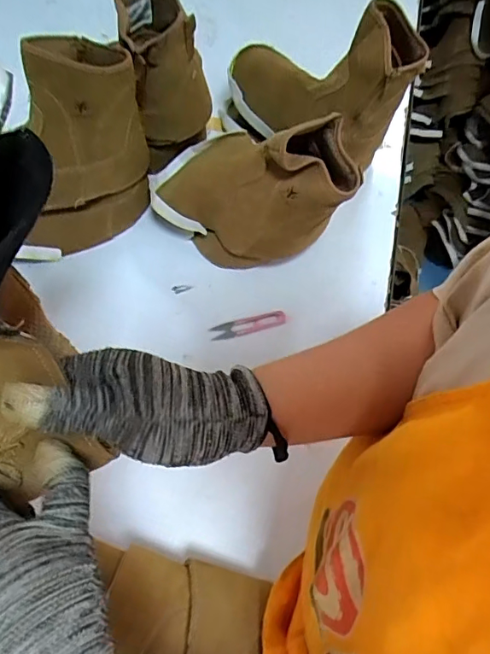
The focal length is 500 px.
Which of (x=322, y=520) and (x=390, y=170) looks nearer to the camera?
(x=322, y=520)

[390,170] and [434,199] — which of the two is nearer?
[390,170]

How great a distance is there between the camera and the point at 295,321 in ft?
2.20

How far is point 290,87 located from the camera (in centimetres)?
71.0

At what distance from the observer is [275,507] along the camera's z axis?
1.807ft

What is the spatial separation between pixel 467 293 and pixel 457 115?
130.7cm

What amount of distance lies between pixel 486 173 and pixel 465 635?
58.76 inches

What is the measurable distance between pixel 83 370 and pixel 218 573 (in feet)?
0.95

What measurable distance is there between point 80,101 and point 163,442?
494mm

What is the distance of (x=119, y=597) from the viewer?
16.84 inches

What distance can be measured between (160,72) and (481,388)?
58.1 cm

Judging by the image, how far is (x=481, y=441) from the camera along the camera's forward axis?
21.9cm

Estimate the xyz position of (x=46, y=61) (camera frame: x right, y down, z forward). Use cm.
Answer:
(-22.7, -30.3, 56.7)

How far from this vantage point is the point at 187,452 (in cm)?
27.1

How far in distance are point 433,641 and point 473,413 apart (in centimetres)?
9.8

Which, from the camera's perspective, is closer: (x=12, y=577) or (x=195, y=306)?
(x=12, y=577)

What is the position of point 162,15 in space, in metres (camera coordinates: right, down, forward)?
(-0.110, -0.415, 0.662)

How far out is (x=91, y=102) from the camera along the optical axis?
1.966 ft

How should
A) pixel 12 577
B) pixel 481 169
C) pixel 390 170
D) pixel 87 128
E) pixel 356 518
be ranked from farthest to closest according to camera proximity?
pixel 481 169 > pixel 390 170 > pixel 87 128 > pixel 356 518 > pixel 12 577

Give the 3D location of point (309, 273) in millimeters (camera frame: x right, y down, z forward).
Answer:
(91, -75, 701)

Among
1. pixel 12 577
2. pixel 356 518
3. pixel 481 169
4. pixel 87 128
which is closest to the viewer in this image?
pixel 12 577

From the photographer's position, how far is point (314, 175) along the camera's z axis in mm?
548

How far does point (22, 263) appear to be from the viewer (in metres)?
0.71
